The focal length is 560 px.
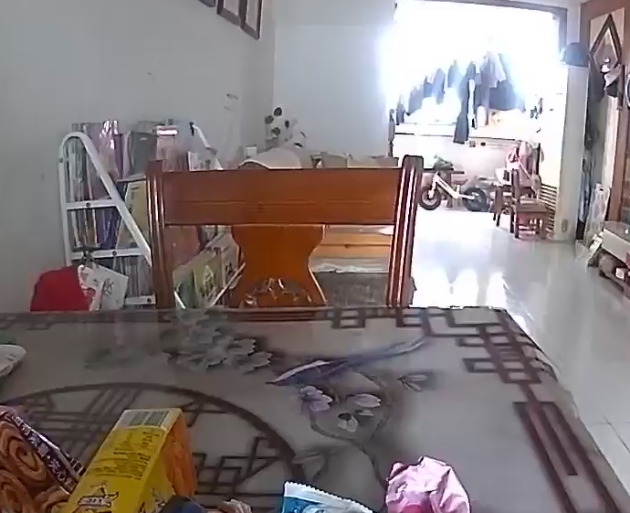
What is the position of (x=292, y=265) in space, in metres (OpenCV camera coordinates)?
(-0.034, 0.013, 0.844)

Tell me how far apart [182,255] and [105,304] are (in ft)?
1.186

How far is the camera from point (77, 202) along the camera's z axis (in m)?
1.203

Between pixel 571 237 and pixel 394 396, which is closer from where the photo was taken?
pixel 394 396

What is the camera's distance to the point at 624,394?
1.963 metres

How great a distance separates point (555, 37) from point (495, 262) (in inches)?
102.99

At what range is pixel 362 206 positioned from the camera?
81.1 cm

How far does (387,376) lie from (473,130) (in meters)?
5.022

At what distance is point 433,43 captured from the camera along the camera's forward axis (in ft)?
16.573

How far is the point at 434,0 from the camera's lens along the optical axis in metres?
4.905

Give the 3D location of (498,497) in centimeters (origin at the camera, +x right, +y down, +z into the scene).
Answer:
(12.9, 17.3, 36.3)

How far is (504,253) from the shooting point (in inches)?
166.61

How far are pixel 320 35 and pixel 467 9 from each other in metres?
2.138

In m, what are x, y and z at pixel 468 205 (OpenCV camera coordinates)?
(1.487, -0.521, 5.368)

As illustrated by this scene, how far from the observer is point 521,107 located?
5.038 meters

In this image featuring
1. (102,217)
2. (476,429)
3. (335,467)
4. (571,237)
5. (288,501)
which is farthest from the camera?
(571,237)

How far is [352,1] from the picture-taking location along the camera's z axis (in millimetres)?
3455

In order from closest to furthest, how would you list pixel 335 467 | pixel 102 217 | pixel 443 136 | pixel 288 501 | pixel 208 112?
pixel 288 501
pixel 335 467
pixel 102 217
pixel 208 112
pixel 443 136

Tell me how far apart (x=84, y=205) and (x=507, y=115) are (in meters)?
4.712

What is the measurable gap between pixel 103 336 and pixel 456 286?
2909 millimetres

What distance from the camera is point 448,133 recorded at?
17.249ft

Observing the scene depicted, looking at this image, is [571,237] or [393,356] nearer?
[393,356]

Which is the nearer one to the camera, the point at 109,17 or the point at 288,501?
the point at 288,501
